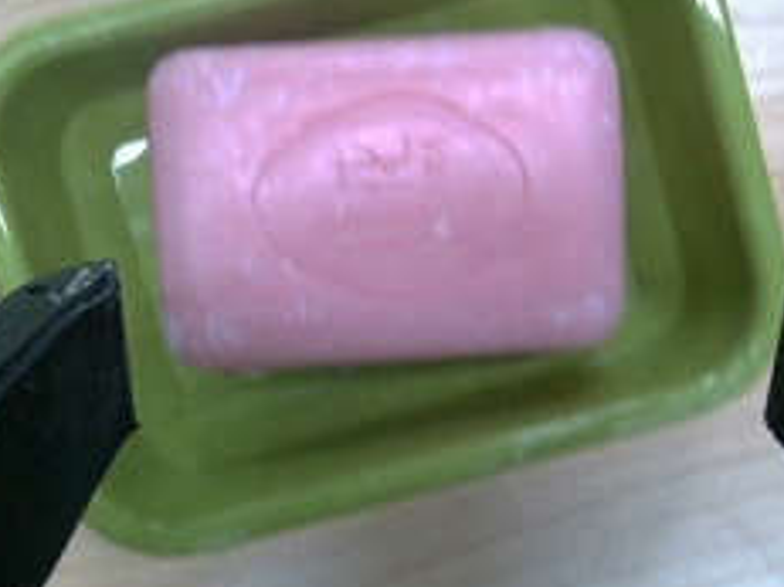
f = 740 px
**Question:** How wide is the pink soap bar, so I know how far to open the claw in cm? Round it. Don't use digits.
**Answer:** five centimetres

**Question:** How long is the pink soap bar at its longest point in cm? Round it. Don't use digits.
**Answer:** seven centimetres

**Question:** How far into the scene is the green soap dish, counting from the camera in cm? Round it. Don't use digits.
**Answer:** twelve centimetres

